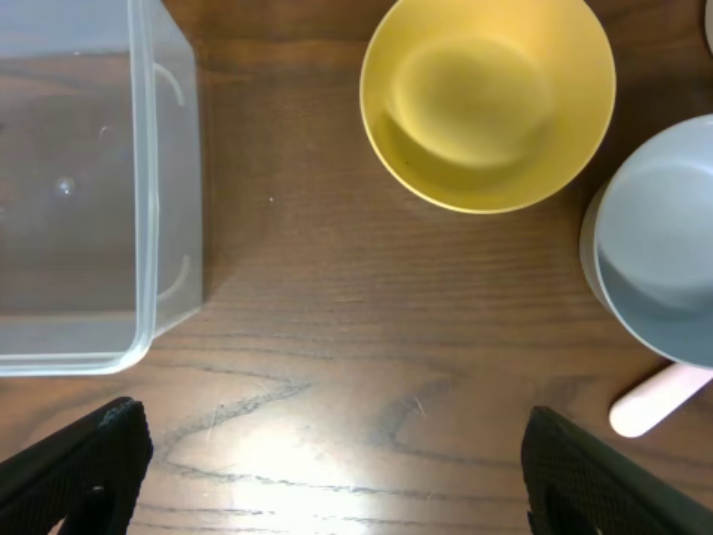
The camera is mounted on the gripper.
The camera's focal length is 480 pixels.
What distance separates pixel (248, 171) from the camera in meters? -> 0.280
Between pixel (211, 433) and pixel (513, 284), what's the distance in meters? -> 0.198
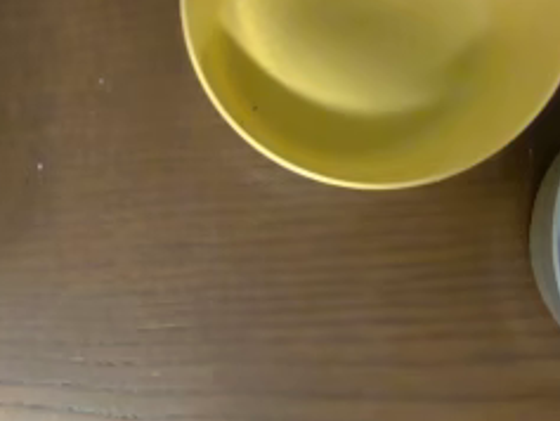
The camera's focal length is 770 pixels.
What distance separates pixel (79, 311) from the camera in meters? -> 0.272
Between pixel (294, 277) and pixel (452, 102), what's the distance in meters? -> 0.081
